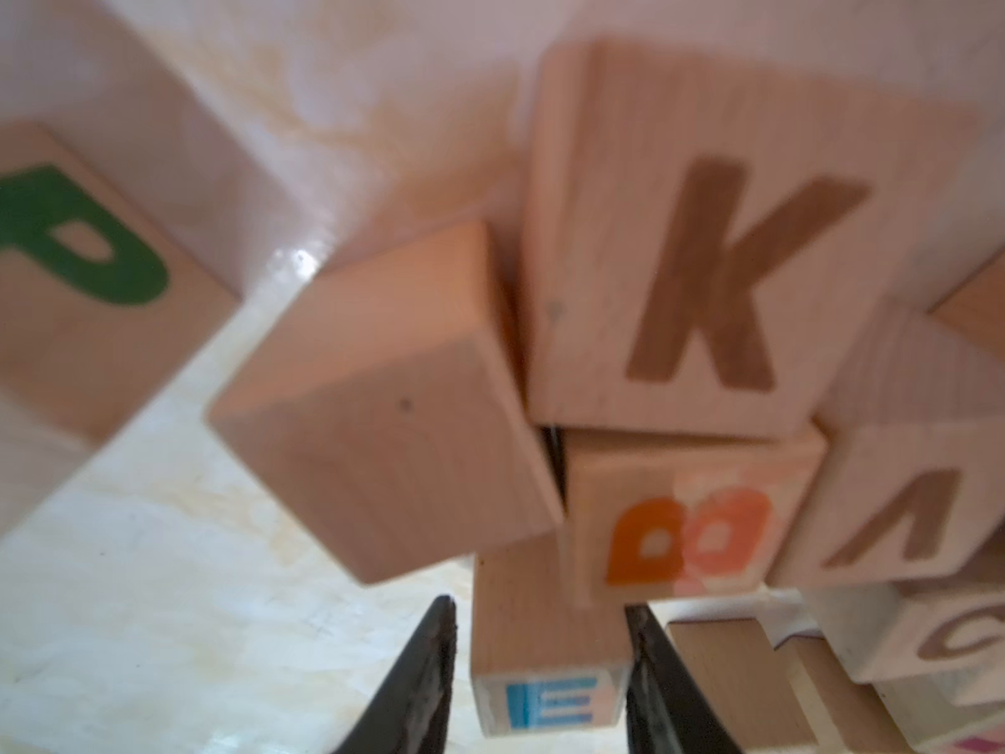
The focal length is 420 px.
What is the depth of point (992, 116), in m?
0.057
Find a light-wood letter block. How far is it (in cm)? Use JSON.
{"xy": [369, 412], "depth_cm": 4.0}
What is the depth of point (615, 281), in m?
0.034
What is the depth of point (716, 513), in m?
0.051
